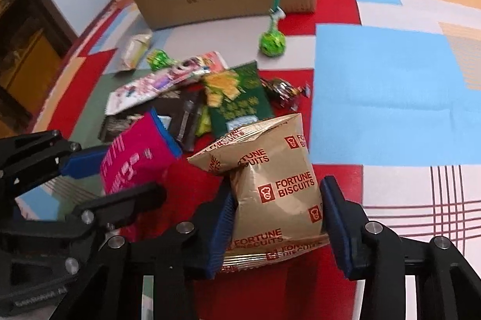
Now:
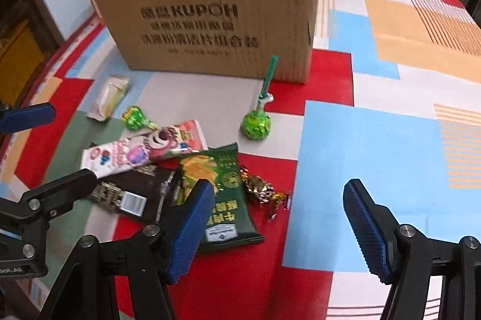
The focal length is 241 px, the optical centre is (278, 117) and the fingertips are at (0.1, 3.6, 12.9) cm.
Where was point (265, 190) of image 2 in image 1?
[284, 86]
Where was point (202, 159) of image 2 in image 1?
[224, 72]
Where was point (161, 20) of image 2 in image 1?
out of view
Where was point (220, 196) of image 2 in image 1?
[241, 96]
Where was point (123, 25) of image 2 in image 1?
out of view
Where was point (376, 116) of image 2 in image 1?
[384, 32]
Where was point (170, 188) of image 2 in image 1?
[194, 105]
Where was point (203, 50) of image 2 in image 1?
out of view
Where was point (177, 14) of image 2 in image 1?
out of view
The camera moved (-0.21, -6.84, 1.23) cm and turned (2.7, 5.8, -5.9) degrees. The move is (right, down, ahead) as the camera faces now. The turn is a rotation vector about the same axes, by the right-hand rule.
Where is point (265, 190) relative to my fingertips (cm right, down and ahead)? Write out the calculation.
In image 1: (284, 86)
Lens distortion: small
Corrected for the turn = (284, 86) rotated by (-2.7, -5.8, 5.9) degrees = (262, 97)
Disparity in y = 97 − 190 = -93 px
Pixels from centre = 97 − 117 = -20 px
Depth = (focal length × move down − pixels from centre × move ahead) / disparity = (241 × (-6.84) − (-20) × 1.23) / (-93) = (-1648.44 − (-24.6)) / (-93) = -1623.84 / (-93) = 17.5 cm
Right of the camera = (x − centre x) × depth / focal length = (265 − 278) × 17.5 / 241 = -0.9 cm
Down from the camera = (y − centre y) × depth / focal length = (190 − 117) × 17.5 / 241 = 5.3 cm
Offset = (right, down, depth) − fingertips = (-0.9, 5.3, 17.5) − (0.1, 3.6, 12.9) = (-1.0, 1.7, 4.6) cm
Would the fingertips close on that exact spot? no
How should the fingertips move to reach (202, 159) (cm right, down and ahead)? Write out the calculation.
In image 1: (224, 72)
Lens distortion: small
Corrected for the turn = (224, 72) rotated by (-2.7, -5.8, 5.9) degrees = (203, 76)
Disparity in y = 76 − 159 = -83 px
Pixels from centre = 76 − 117 = -41 px
Depth = (focal length × move down − pixels from centre × move ahead) / disparity = (241 × (-6.84) − (-41) × 1.23) / (-83) = (-1648.44 − (-50.43)) / (-83) = -1598.01 / (-83) = 19.3 cm
Right of the camera ≈ -6.4 cm
Down from the camera ≈ 3.5 cm
Offset = (right, down, depth) − fingertips = (-6.4, 3.5, 19.3) − (0.1, 3.6, 12.9) = (-6.5, -0.1, 6.4) cm
Would the fingertips close on that exact spot? no
